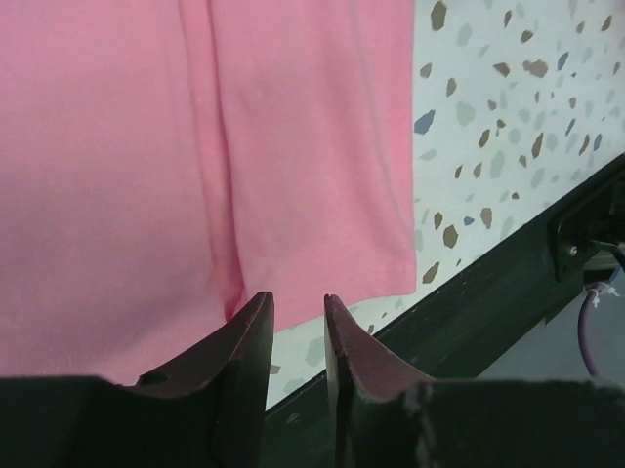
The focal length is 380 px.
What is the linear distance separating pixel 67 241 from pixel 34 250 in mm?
12

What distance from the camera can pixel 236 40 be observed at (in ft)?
0.557

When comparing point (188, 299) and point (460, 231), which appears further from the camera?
point (460, 231)

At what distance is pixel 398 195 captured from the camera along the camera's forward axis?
0.799 feet

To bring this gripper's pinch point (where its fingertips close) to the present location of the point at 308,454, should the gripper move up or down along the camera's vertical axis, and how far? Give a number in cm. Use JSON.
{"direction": "down", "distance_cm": 12.5}

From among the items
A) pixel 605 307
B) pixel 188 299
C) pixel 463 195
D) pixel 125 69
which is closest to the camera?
pixel 125 69

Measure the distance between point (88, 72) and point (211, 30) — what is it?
0.174 feet

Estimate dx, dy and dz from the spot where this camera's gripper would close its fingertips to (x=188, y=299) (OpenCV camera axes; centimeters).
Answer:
(-5.7, 0.7, 4.3)

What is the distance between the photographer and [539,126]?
11.78 inches

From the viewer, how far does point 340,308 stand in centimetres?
12.1

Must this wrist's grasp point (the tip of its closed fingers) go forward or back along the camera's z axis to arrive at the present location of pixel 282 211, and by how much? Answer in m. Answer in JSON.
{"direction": "forward", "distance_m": 0.056}

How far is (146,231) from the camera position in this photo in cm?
17.3

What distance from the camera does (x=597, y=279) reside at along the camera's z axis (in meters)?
0.414

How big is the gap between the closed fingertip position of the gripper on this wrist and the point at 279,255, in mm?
66

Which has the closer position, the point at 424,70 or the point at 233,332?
the point at 233,332

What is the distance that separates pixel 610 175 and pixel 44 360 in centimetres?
46.9

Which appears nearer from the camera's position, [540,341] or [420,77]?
[420,77]

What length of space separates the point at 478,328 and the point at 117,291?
0.915 feet

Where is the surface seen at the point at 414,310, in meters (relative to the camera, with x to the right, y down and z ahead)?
(0.070, 0.054, 0.280)

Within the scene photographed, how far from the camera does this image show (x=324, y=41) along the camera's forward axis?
0.191 m

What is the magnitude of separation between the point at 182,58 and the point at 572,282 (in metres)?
0.410

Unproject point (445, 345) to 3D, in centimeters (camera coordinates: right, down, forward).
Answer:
(10.3, 8.8, 30.7)

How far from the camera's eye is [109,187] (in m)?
0.160

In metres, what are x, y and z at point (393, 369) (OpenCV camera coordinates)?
(0.015, 0.026, 0.076)

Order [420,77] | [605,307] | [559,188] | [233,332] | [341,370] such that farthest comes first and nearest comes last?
[605,307], [559,188], [420,77], [233,332], [341,370]

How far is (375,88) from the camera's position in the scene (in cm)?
21.3

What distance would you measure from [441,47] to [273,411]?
0.816 ft
